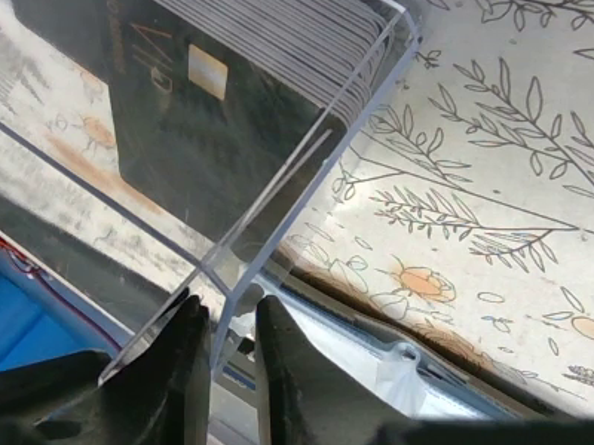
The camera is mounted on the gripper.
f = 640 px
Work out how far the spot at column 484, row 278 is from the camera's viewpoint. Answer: 17.4 centimetres
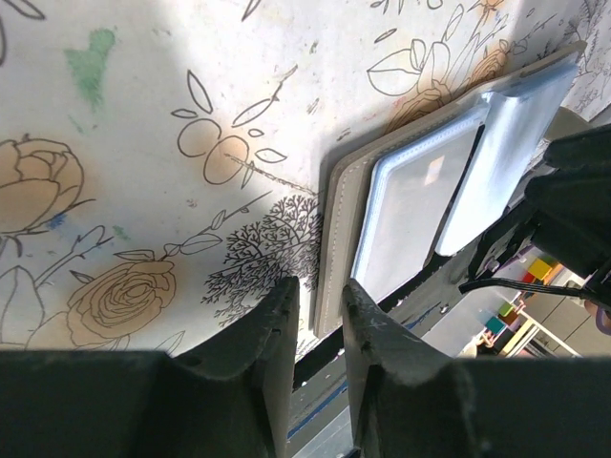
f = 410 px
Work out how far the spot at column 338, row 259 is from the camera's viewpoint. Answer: 14.9 centimetres
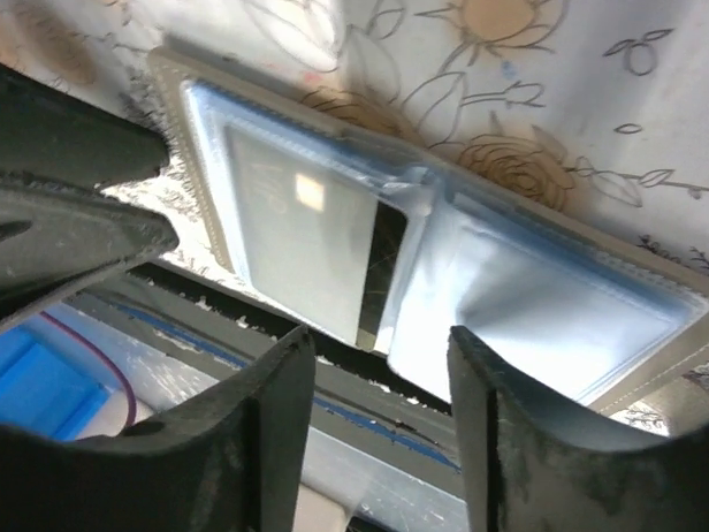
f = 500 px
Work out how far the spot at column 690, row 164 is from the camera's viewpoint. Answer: 8.9 centimetres
